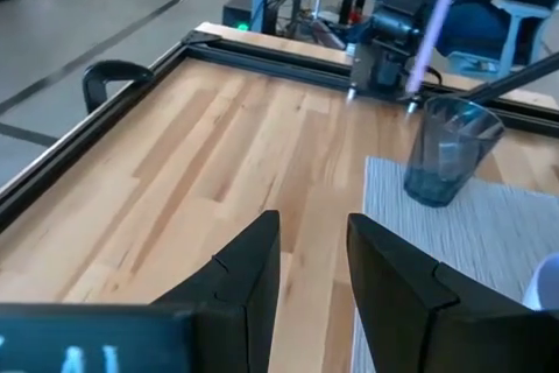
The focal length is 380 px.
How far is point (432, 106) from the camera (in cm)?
45.2
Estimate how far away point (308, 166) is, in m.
0.503
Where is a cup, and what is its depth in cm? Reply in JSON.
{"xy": [448, 138], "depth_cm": 40.7}
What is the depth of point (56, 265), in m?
0.343
